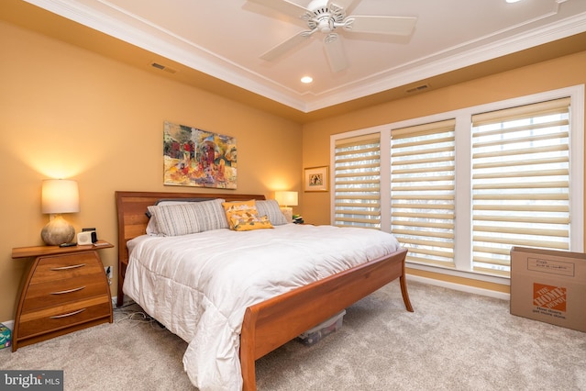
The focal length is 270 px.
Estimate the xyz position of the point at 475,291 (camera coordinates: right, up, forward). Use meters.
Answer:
(2.14, -1.12, 3.14)

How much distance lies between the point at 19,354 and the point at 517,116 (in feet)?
16.0

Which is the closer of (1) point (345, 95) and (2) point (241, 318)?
(2) point (241, 318)

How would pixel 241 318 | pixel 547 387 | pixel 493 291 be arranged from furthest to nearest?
pixel 493 291
pixel 547 387
pixel 241 318

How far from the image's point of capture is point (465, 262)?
10.6ft

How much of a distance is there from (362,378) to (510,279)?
6.78 ft

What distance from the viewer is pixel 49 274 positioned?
2014 millimetres

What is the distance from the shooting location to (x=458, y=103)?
3306 millimetres

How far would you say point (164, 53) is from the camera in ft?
8.86

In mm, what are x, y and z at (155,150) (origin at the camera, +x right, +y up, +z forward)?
(-1580, 511, 3072)

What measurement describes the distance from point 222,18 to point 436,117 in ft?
9.11

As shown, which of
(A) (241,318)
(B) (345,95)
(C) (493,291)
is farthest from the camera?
(B) (345,95)

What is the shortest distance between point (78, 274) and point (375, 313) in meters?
2.58

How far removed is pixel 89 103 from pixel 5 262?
155 cm

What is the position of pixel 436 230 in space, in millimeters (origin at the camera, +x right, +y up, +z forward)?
(1875, -459, 3478)

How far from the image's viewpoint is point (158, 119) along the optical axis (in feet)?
10.2

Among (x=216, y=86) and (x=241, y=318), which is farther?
(x=216, y=86)

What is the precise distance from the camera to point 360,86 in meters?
3.68

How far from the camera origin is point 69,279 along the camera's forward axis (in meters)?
2.10

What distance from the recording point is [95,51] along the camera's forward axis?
2.63 m

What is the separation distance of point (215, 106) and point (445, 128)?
9.94ft

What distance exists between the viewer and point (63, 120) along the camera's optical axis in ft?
8.10

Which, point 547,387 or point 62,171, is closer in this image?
point 547,387
